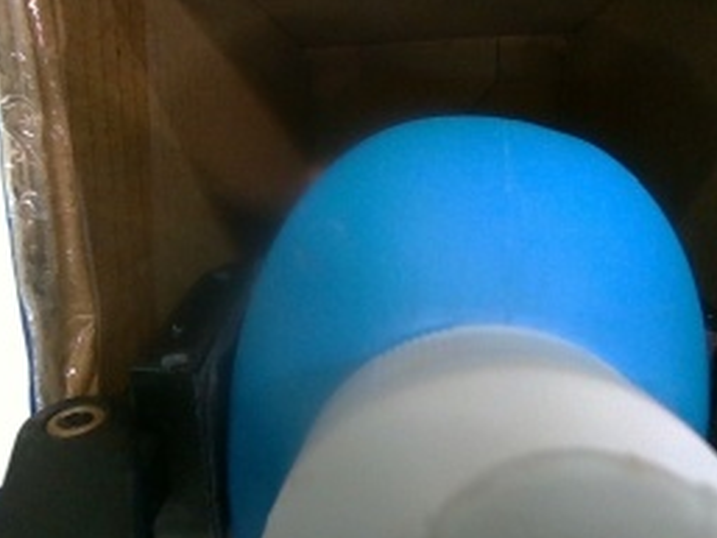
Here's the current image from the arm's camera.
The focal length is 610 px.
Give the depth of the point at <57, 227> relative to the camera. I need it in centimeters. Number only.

6.8

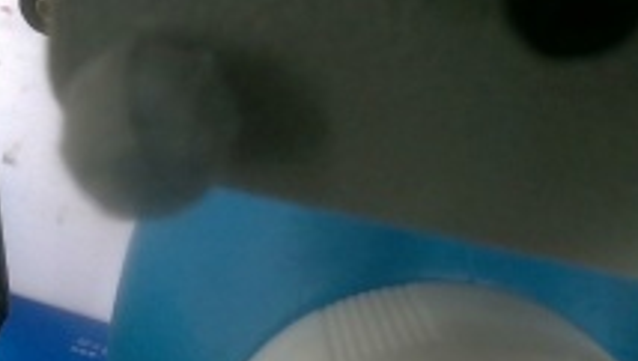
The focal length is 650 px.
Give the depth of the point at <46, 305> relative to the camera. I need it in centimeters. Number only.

35.0

